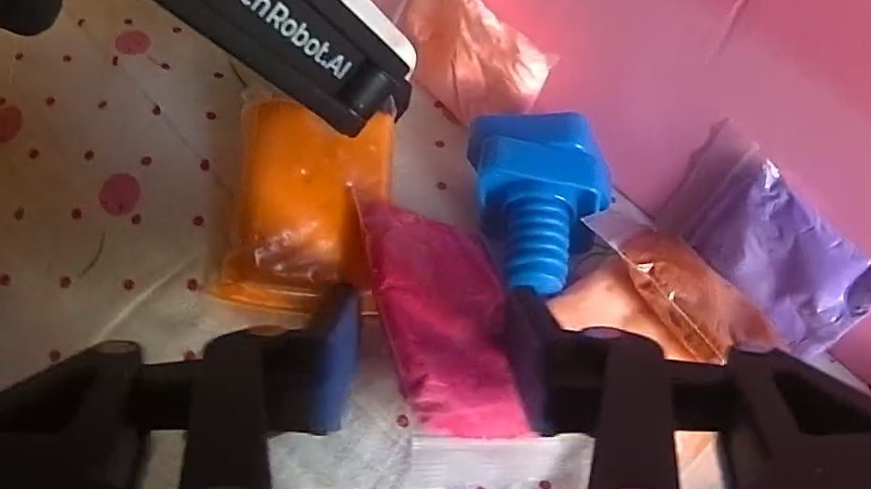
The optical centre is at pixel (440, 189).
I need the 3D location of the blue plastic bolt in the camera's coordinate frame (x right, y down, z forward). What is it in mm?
29, 6, 177
